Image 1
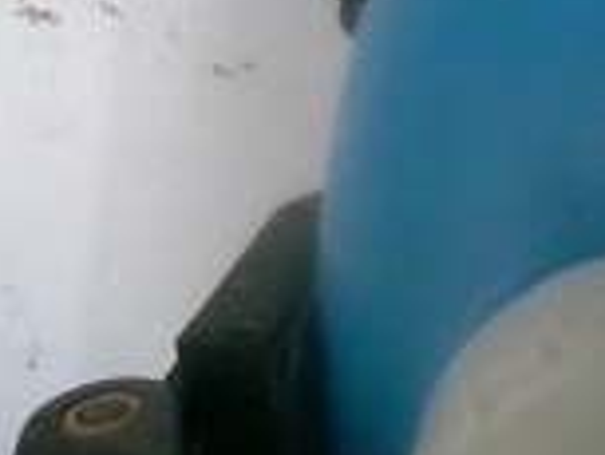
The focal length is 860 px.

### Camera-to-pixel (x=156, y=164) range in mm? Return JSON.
{"value_mm": 345}

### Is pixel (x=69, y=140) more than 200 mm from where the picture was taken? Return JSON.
{"value": true}

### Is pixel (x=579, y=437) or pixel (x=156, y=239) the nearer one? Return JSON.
{"value": "pixel (x=579, y=437)"}

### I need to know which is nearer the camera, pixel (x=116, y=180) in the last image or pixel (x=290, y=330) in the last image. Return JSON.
{"value": "pixel (x=290, y=330) in the last image"}

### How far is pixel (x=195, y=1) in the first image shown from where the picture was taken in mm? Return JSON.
{"value_mm": 324}

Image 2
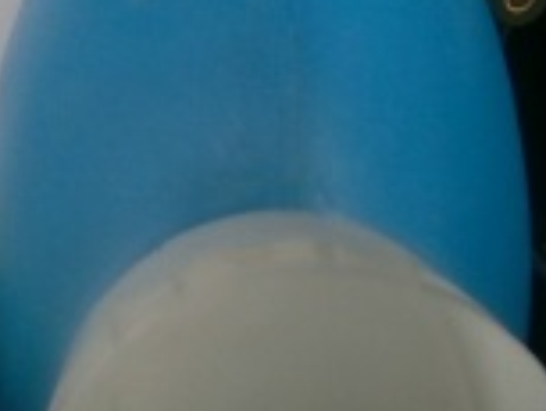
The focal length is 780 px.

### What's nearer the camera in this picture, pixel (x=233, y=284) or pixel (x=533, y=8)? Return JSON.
{"value": "pixel (x=233, y=284)"}

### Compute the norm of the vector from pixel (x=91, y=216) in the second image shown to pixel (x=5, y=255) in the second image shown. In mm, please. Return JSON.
{"value_mm": 11}

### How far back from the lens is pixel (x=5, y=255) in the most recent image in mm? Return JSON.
{"value_mm": 72}

